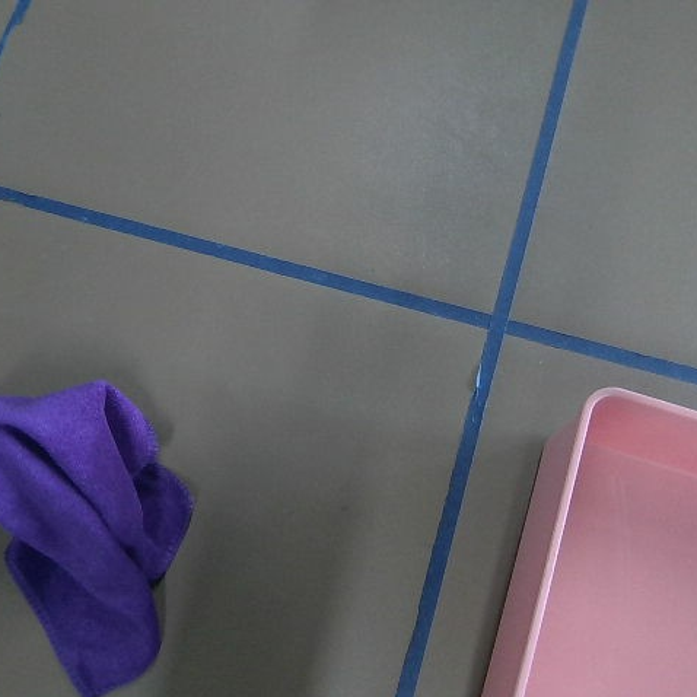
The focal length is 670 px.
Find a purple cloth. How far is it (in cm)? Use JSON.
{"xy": [54, 511], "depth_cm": 35.2}
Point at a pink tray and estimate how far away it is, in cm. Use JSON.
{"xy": [651, 554], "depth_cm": 39.4}
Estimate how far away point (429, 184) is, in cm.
46.1
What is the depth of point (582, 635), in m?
0.387
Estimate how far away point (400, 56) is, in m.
0.486
